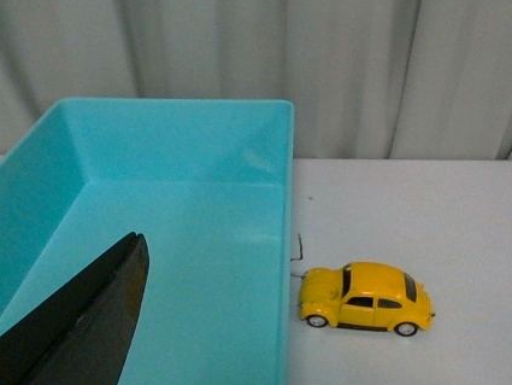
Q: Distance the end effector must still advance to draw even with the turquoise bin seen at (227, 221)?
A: approx. 11.6 in
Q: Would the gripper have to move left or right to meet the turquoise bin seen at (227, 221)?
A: left
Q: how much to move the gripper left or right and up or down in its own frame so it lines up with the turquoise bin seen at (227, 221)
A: left 2.8 in; down 9.6 in
